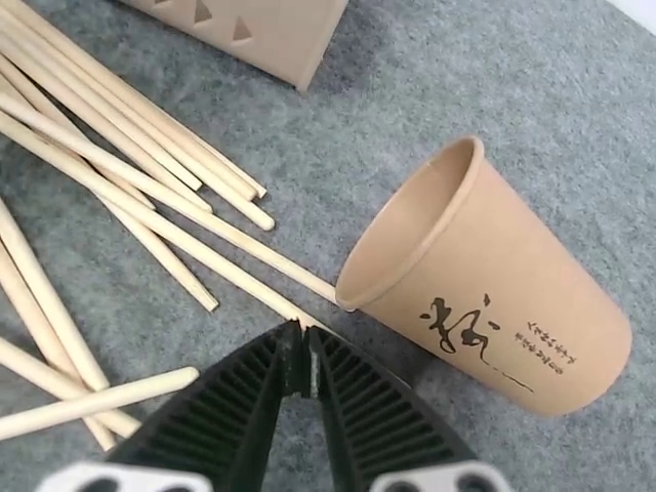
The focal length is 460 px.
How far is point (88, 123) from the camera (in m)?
0.15
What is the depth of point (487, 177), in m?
0.12
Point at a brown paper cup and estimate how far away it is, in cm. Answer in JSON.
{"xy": [456, 267], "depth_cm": 12.0}
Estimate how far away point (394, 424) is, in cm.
9.0
